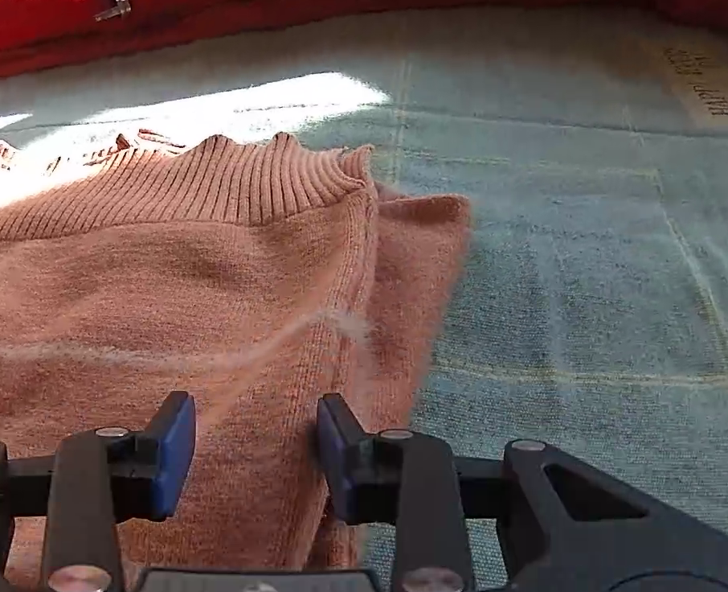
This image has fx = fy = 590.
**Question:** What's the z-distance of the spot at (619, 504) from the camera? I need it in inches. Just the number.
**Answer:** 3.0

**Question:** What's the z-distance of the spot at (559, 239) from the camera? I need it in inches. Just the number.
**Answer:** 11.1

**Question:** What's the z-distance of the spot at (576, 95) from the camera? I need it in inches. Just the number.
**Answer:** 15.0

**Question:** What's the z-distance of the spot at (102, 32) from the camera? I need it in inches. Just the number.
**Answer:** 21.2

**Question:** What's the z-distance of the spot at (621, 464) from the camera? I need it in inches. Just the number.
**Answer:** 7.8

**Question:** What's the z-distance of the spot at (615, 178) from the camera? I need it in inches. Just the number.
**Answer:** 12.4

